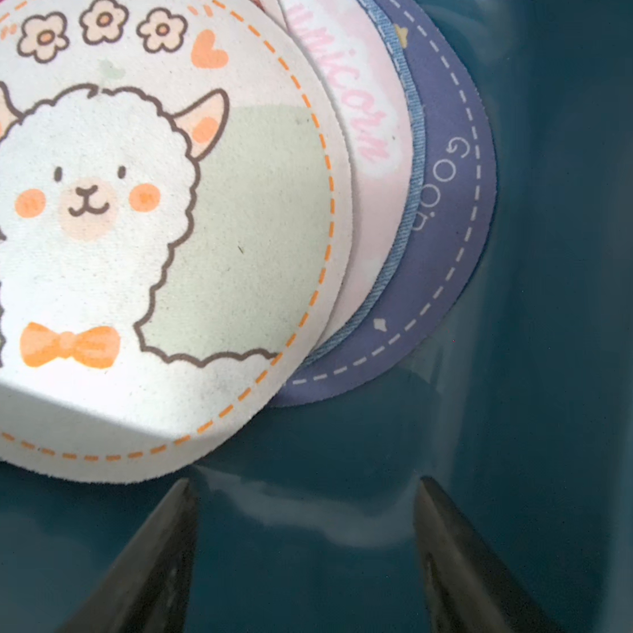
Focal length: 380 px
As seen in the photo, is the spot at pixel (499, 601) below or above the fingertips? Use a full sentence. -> In the photo, the spot at pixel (499, 601) is below the fingertips.
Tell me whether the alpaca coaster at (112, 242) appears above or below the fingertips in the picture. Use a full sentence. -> In the picture, the alpaca coaster at (112, 242) is above the fingertips.
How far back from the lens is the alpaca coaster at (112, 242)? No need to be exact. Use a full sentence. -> The depth of the alpaca coaster at (112, 242) is 13 cm.
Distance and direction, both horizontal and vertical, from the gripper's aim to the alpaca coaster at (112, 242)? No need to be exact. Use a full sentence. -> To center the alpaca coaster at (112, 242) on the tool axis, the gripper moves 7 cm to the left and 4 cm up.
